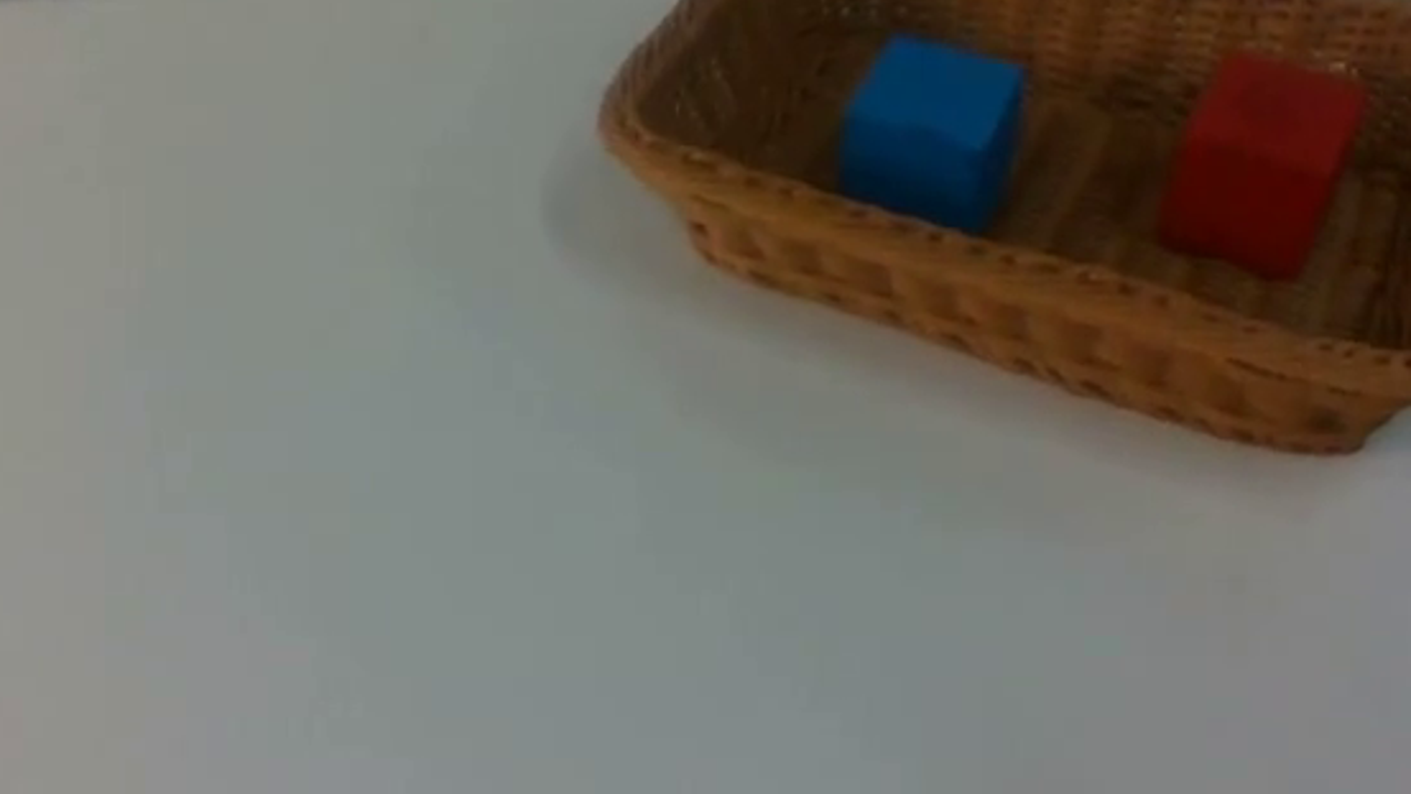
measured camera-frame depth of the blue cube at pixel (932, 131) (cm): 53
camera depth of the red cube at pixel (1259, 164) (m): 0.51
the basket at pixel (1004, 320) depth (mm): 512
